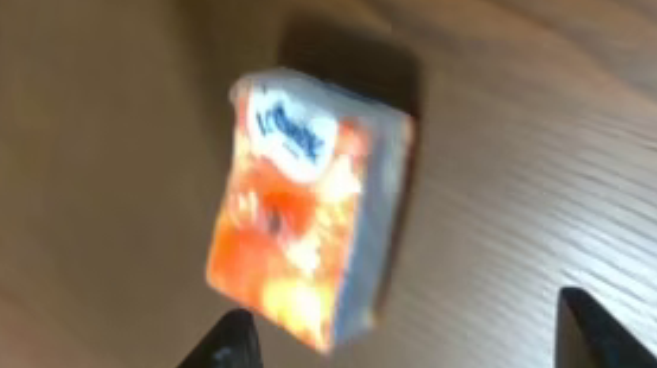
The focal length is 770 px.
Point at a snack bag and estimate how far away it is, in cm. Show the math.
Location: (321, 138)
Edge pixels: (276, 322), (330, 86)
Span in pixels = √((330 − 276)² + (322 − 86)²) = 242 px
Real span ≈ 7.4 cm
Distance = focal length × real span / span in pixels = 770 × 7.4 / 242 = 23.5 cm
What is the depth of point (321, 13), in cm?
24.7
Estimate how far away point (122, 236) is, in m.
0.314
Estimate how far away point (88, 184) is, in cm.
32.0
